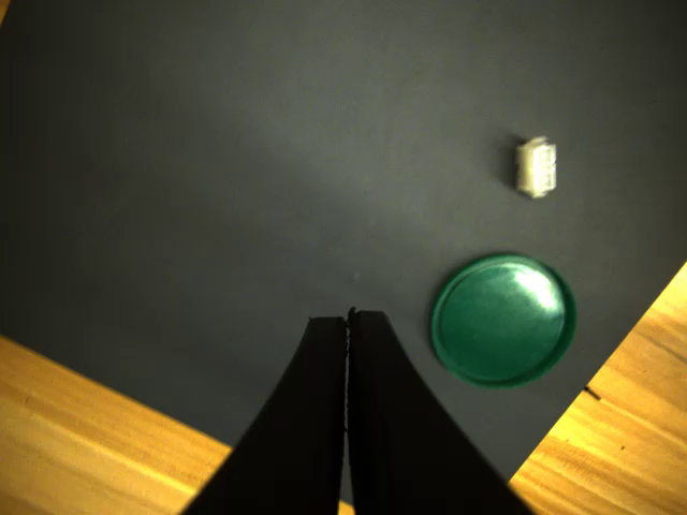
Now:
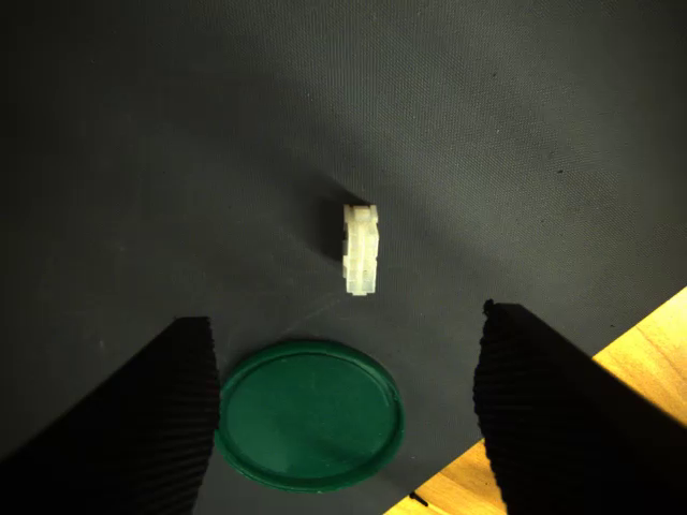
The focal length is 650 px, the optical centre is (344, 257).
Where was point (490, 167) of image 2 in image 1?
out of view
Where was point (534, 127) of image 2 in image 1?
out of view
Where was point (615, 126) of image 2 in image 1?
out of view
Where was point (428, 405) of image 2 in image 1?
[670, 250]
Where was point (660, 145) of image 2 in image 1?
out of view
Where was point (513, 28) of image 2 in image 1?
out of view
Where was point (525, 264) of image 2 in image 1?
out of view
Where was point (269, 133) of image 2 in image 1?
[542, 45]
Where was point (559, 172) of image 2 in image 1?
out of view
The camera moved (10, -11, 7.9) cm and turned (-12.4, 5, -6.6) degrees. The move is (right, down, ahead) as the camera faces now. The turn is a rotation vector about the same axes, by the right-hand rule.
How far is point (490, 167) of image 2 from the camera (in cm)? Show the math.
In image 1: out of view, so can't triangulate
Estimated depth ≈ 20.0 cm
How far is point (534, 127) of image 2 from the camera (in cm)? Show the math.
In image 1: out of view, so can't triangulate
Estimated depth ≈ 19.3 cm
